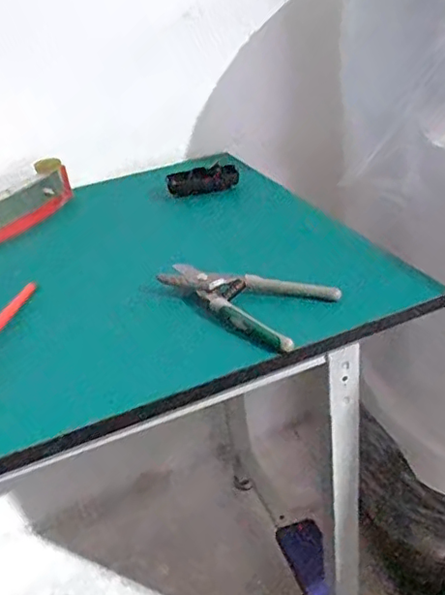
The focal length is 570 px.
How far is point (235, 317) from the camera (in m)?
0.574
